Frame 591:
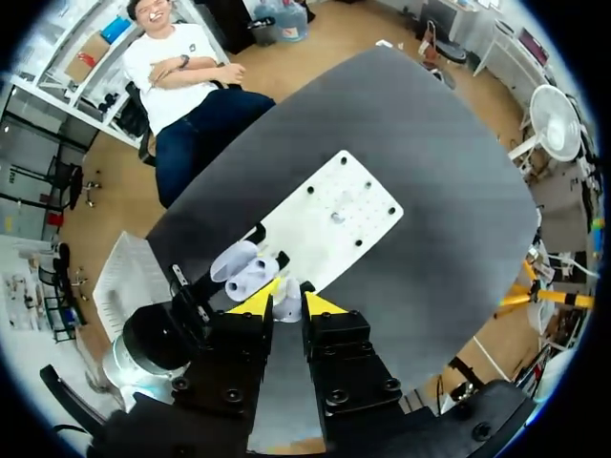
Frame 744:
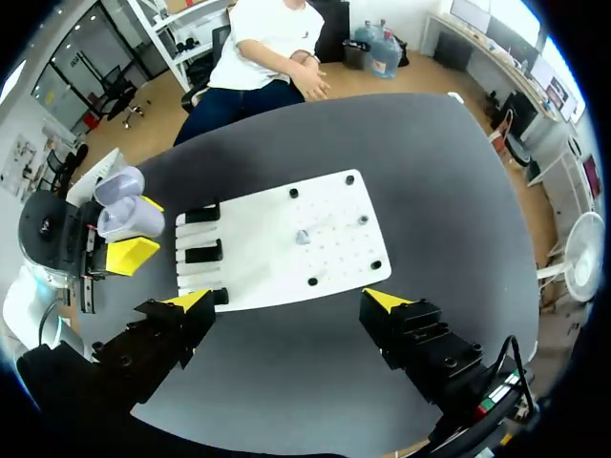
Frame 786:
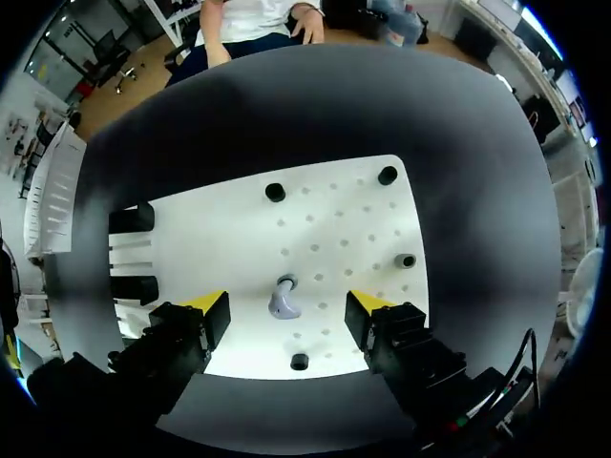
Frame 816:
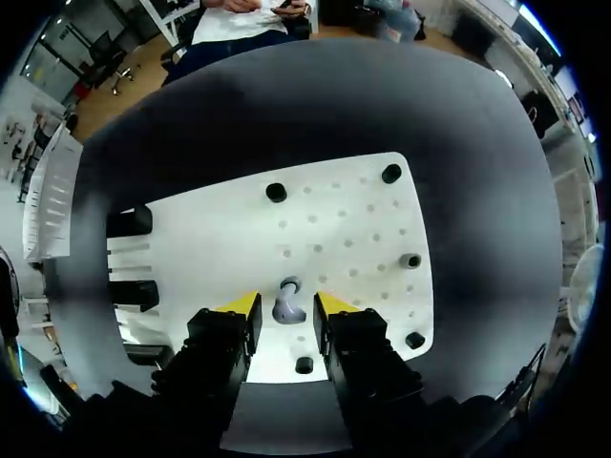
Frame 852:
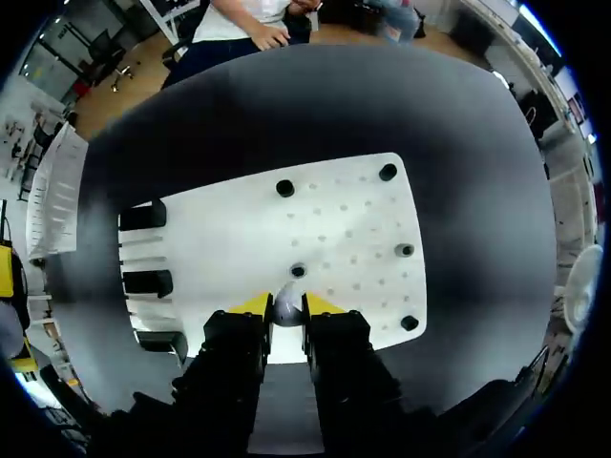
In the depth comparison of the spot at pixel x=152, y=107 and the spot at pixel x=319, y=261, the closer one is the spot at pixel x=319, y=261.
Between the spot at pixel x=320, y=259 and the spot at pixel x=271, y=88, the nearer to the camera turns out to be the spot at pixel x=320, y=259.
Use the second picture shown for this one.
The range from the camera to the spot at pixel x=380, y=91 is 1.300 meters.
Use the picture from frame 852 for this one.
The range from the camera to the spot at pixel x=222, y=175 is 0.166 meters.
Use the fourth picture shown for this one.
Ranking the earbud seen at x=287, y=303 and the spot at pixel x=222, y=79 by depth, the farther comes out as the spot at pixel x=222, y=79.
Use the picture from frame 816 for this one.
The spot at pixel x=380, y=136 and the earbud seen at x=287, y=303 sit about 0.142 meters from each other.
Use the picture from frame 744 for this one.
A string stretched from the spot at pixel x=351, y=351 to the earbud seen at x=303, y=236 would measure 0.161 meters.
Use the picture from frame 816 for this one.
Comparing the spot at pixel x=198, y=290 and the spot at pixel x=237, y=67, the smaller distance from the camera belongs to the spot at pixel x=198, y=290.
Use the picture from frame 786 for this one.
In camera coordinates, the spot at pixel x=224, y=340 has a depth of 0.128 meters.
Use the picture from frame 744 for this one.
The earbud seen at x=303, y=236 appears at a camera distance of 0.235 meters.
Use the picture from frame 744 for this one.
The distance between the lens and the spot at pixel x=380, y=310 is 0.080 meters.
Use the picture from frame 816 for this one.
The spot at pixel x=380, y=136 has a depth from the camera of 0.143 meters.
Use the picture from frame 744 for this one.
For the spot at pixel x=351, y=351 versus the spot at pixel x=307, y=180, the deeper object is the spot at pixel x=307, y=180.
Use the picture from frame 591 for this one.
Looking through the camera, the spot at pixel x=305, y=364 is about 0.318 meters away.
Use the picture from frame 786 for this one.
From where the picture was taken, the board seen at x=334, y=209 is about 0.136 meters away.
